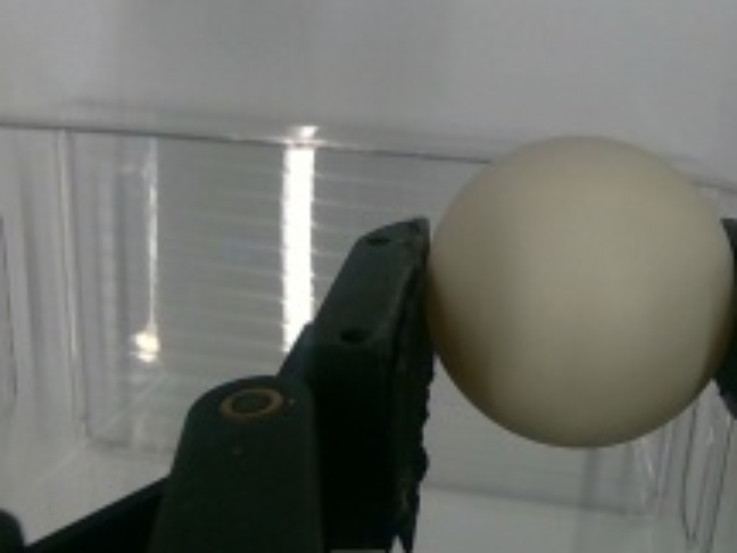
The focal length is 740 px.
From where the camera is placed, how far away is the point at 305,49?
284 mm

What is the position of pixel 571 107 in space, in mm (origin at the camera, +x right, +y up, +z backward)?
(75, 63, -263)

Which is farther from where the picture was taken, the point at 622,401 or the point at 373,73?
the point at 373,73

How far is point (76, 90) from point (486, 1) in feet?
0.546

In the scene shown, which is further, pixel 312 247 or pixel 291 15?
pixel 312 247

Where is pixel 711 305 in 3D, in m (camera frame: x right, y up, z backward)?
(0.036, -0.003, -0.074)

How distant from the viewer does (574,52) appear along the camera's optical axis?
0.257 metres

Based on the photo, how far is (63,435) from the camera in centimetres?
36.8

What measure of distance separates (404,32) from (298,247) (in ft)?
0.312

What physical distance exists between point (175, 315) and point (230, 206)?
0.184 feet

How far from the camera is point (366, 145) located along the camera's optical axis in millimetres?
288

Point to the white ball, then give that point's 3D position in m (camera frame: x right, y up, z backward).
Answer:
[581,288], at (0.021, -0.001, -0.072)

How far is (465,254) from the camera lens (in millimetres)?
80

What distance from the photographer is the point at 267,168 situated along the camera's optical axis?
0.990ft

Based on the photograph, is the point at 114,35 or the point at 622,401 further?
the point at 114,35

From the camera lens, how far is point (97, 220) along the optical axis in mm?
329

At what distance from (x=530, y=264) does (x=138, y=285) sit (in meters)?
0.282

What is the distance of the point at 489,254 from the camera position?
0.077 metres
